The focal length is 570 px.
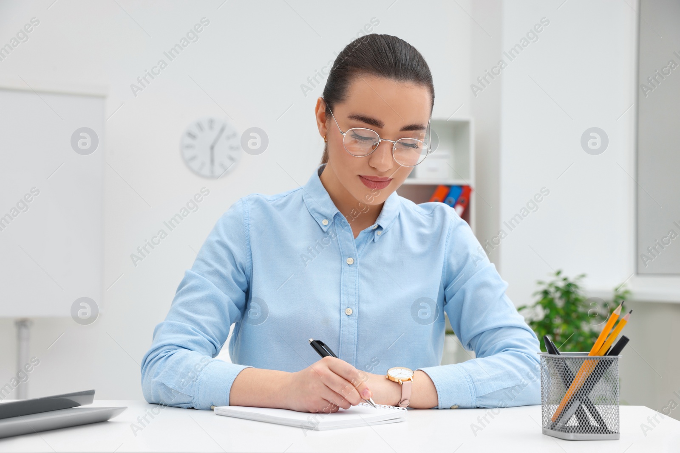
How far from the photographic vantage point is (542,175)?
347 cm

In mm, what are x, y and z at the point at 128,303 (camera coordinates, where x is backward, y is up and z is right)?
(-3227, -435, -1188)

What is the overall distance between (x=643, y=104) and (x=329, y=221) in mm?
2859

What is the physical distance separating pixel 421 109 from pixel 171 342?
0.70 metres

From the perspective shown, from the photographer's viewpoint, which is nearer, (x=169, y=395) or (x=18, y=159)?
(x=169, y=395)

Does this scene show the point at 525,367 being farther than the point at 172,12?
No

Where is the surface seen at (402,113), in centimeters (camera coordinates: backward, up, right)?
(-118, 23, 13)

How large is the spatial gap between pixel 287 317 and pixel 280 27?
106 inches

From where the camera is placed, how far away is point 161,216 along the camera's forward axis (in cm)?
327

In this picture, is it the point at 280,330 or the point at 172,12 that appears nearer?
the point at 280,330

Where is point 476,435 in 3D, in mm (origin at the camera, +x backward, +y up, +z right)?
(-833, -304, 198)

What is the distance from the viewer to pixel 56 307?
2822mm

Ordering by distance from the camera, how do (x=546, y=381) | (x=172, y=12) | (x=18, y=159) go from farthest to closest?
(x=172, y=12), (x=18, y=159), (x=546, y=381)

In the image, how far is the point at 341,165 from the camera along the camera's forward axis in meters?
1.26

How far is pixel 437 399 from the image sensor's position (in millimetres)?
1046

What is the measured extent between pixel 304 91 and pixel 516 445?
3.00m

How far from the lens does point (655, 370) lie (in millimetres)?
2928

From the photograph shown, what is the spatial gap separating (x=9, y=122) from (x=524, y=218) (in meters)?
2.84

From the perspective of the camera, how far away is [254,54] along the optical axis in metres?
3.45

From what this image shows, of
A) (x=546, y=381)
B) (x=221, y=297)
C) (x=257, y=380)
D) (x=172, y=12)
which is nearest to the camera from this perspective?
(x=546, y=381)

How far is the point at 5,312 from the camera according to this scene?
2.75m

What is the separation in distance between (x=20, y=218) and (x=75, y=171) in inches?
13.5

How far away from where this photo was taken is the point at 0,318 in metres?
2.84
